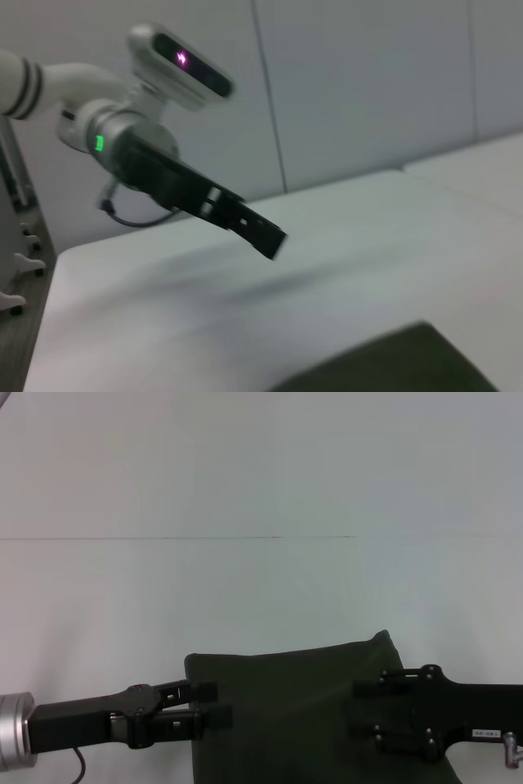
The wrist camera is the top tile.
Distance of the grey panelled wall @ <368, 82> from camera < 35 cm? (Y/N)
N

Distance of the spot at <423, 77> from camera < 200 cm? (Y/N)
Y

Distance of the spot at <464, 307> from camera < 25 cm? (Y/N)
N

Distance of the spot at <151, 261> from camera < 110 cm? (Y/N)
Y

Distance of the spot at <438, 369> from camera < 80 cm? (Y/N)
Y

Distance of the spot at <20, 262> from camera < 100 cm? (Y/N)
N

